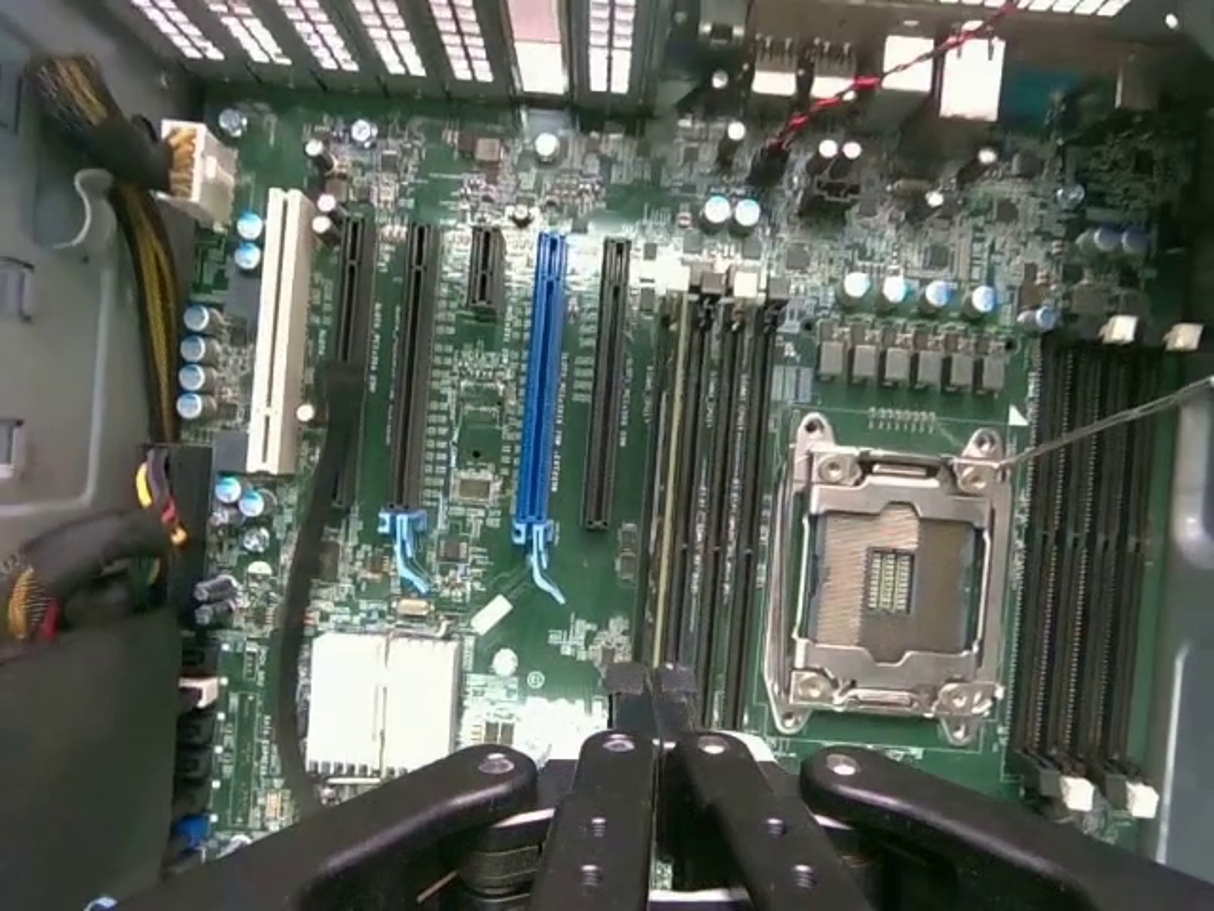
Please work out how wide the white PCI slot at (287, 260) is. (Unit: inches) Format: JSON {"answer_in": 0.6}
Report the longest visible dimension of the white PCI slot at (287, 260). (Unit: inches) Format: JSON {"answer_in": 3.4}
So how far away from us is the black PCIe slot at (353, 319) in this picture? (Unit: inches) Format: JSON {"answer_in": 9.3}
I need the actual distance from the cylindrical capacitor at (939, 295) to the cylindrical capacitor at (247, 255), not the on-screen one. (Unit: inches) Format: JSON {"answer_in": 8.5}
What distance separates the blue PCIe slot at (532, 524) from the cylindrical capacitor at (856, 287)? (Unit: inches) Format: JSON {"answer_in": 4.9}
